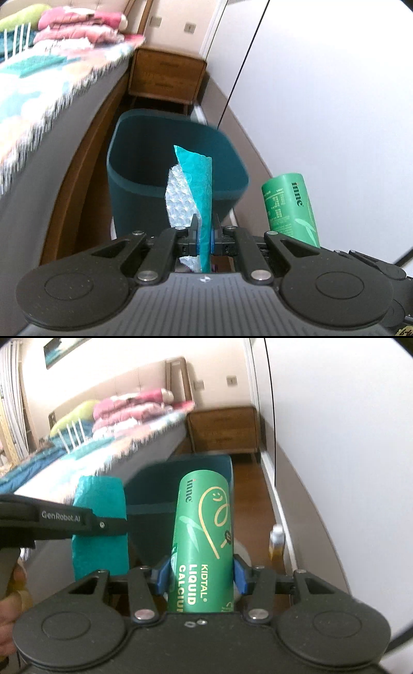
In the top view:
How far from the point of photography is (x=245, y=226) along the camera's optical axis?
2.038 ft

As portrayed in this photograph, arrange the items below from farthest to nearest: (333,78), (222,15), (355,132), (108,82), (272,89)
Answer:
(222,15)
(108,82)
(272,89)
(333,78)
(355,132)

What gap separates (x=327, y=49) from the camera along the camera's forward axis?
329mm

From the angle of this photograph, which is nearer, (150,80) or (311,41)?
(311,41)

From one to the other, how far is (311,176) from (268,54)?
459 millimetres

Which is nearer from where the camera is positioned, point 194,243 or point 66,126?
point 194,243

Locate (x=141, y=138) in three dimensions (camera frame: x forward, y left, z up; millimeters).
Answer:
(393, 131, 70)

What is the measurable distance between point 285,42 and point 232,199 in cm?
54.4

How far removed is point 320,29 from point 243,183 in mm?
464

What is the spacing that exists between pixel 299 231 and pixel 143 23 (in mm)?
1530

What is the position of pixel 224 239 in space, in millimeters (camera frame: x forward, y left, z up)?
(102, -11, -37)

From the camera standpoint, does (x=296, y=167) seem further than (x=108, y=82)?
No

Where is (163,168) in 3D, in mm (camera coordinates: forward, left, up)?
(467, 98, 7)

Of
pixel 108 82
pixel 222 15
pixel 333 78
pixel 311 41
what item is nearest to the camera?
pixel 333 78

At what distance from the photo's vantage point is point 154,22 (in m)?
1.12

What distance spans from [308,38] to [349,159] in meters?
0.36

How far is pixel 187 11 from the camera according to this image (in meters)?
1.11

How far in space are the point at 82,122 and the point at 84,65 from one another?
0.18 m

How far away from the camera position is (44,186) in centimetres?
26.7

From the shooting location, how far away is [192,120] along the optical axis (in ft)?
1.34

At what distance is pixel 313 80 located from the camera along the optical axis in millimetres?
387

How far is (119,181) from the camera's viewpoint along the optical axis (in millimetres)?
227

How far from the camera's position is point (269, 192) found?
0.20 meters
